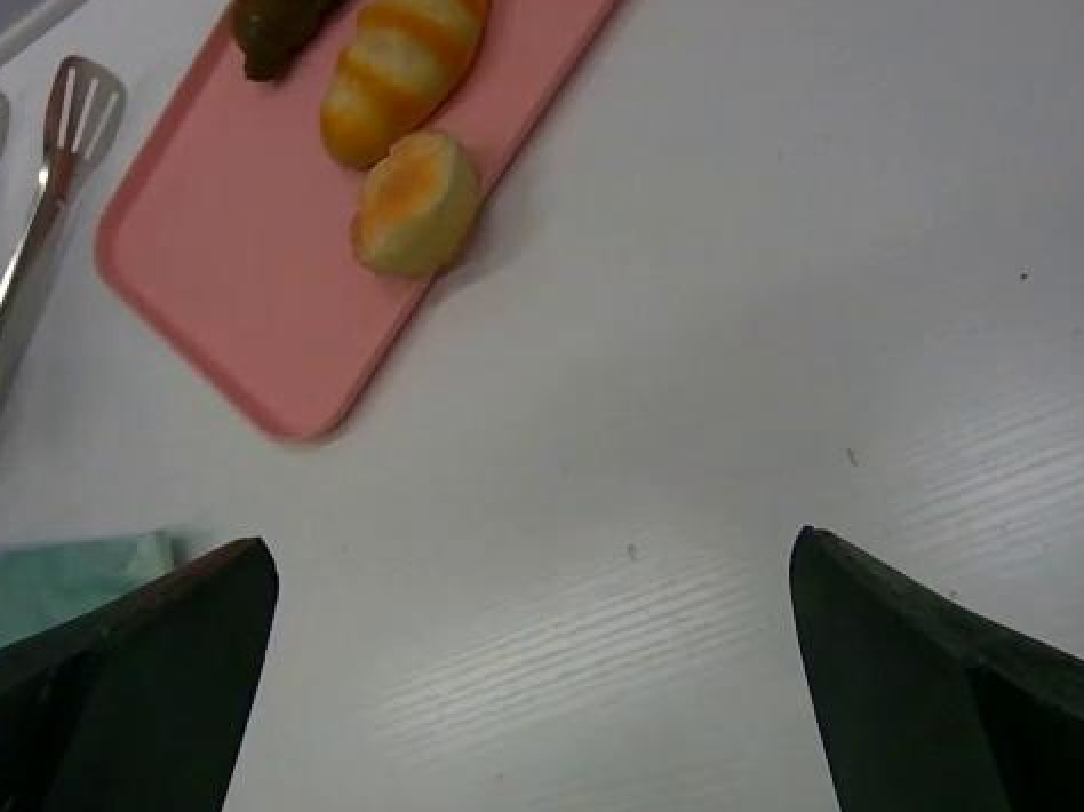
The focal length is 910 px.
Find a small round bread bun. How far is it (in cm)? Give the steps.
Position in the image: (424, 190)
Opposite edges: (384, 273), (451, 138)
Span in the image = √((451 − 384)² + (273 − 138)²) = 151 px
Actual span ≈ 6.3 cm
Distance from the camera = focal length × actual span ÷ span in the image = 910 × 6.3 ÷ 151 = 38.0 cm
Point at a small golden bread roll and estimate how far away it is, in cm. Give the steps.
Position in the image: (417, 35)
Opposite edges: (367, 7), (461, 76)
Span in the image = √((461 − 367)² + (76 − 7)²) = 117 px
Actual span ≈ 5.3 cm
Distance from the camera = focal length × actual span ÷ span in the image = 910 × 5.3 ÷ 117 = 41.2 cm
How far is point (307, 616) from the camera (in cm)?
41.0
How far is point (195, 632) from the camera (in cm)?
12.0
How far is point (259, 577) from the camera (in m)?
0.14
